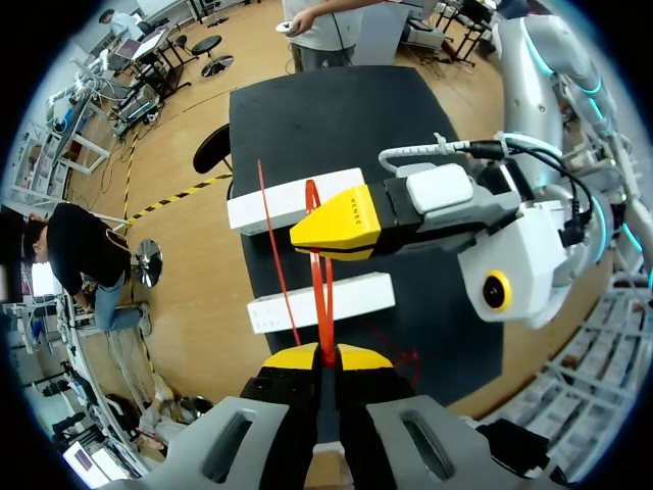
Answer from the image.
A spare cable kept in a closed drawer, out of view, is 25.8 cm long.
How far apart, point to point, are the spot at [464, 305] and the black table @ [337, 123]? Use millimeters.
628mm
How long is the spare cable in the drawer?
The spare cable in the drawer is 25.8 cm long.
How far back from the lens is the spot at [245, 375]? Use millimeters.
1222mm
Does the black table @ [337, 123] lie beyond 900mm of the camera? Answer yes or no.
no
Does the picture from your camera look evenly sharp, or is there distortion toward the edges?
The picture is fairly clear in the middle but has strong fisheye distortion toward its dark edges.
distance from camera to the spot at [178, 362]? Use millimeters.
1203mm
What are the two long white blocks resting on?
On the black table
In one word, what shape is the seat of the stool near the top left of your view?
Round
